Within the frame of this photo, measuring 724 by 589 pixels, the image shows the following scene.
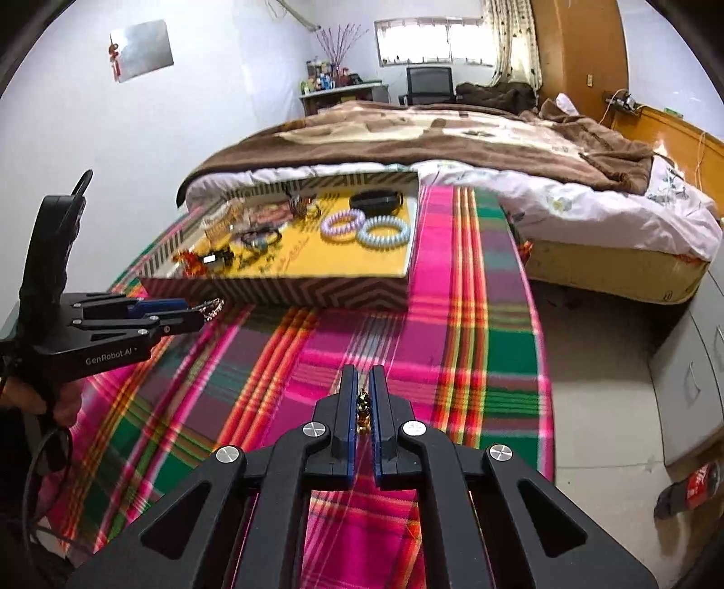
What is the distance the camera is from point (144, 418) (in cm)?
16.3

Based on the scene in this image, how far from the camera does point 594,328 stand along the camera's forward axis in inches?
27.52

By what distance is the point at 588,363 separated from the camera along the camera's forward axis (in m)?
0.625

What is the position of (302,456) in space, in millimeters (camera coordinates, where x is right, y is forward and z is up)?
(-16, 67, -42)

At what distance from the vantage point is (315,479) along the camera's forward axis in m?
0.066

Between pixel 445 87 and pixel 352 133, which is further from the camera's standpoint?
pixel 445 87

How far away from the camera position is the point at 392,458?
71 millimetres

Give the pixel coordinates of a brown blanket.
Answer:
(453, 132)

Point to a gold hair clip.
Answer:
(363,410)

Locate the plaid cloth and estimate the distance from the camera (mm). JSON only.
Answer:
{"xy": [453, 317], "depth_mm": 199}

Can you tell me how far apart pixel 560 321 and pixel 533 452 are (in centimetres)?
85.3

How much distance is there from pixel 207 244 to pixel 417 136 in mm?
799

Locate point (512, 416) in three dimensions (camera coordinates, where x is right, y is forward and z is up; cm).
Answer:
(9.1, 13.8, -6.7)

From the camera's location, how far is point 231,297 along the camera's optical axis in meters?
0.244

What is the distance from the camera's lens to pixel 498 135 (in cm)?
84.7

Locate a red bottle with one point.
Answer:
(693, 490)

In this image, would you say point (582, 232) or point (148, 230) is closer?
point (582, 232)

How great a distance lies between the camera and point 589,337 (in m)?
0.682

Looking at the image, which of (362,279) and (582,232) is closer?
(362,279)

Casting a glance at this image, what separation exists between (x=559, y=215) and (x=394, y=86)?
253.3 centimetres

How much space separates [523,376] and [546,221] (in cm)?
49.3
